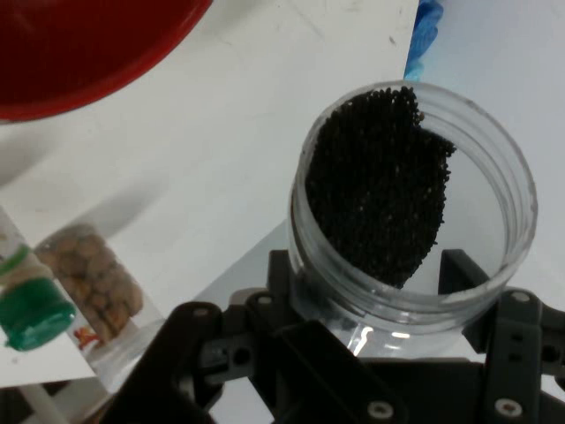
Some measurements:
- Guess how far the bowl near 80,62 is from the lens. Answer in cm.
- Roughly 23.2 cm.
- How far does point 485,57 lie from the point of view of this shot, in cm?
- Roughly 77.3 cm.
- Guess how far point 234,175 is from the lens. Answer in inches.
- Roughly 22.0 in.
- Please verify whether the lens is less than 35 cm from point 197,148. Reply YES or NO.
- NO.
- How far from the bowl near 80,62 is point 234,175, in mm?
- Roughly 330 mm.
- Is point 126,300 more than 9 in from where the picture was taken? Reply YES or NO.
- YES.
